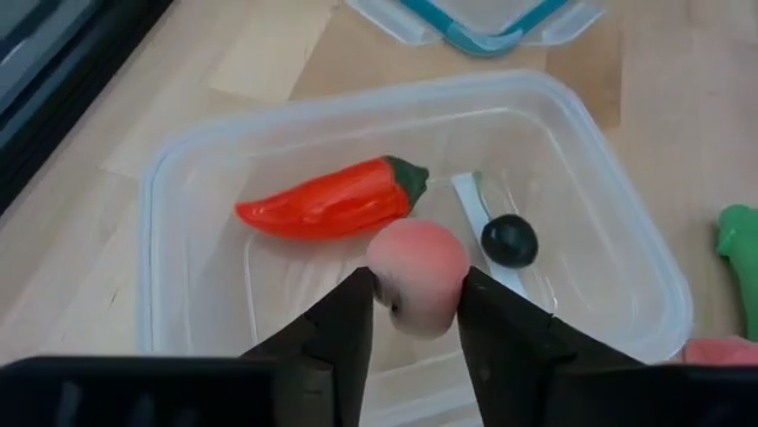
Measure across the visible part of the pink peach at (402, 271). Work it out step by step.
Real span ~ 2.6 cm
Endpoints: (366, 261), (460, 289)
Span in pixels = sqrt((460 - 366)**2 + (289 - 261)**2) = 98 px
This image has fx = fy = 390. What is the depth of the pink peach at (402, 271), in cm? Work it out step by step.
Depth = focal length * real span / span in pixels = 390 * 2.6 / 98 = 10.3 cm
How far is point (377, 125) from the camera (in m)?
0.168
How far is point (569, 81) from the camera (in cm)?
23.5
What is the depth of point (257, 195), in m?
0.181
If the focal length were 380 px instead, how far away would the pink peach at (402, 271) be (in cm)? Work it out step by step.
Depth = focal length * real span / span in pixels = 380 * 2.6 / 98 = 10.1 cm
